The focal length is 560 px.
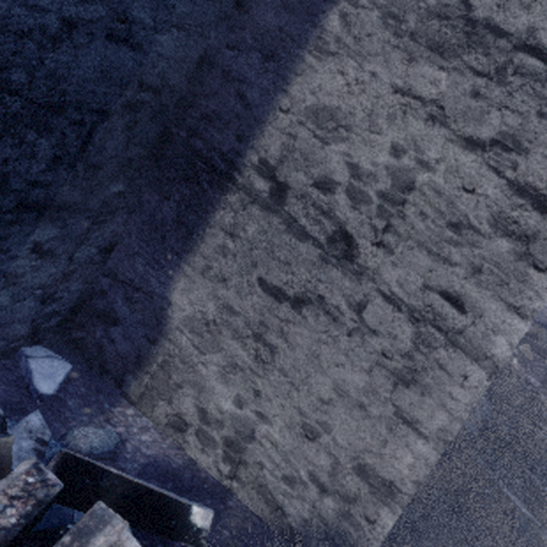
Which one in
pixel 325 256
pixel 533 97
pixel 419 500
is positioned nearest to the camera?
pixel 533 97

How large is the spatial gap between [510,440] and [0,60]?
6.30 meters

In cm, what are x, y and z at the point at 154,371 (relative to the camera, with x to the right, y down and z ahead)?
(-79, 63, 399)

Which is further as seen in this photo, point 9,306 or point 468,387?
point 9,306

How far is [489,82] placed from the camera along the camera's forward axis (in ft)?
9.86

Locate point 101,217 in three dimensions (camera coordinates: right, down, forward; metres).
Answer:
(-1.09, -0.38, 3.67)

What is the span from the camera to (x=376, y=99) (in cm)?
325

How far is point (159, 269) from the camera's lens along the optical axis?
12.8ft

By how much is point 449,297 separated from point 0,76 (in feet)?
8.28

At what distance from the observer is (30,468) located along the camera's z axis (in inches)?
100

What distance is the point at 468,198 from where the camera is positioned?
10.2 feet

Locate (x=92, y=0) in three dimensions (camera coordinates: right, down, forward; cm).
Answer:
(-84, -128, 254)

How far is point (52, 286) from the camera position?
3706 mm

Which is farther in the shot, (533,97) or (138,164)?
(138,164)

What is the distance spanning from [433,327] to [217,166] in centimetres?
168

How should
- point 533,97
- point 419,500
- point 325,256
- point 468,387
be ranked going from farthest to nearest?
point 419,500 → point 325,256 → point 468,387 → point 533,97

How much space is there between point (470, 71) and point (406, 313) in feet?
4.73

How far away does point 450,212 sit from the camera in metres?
3.16

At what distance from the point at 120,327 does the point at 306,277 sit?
1398 millimetres

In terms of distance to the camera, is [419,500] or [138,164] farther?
[419,500]

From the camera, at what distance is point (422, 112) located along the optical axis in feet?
10.4

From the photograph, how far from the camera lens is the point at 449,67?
3076 millimetres

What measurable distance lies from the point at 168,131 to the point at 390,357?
2.00 m
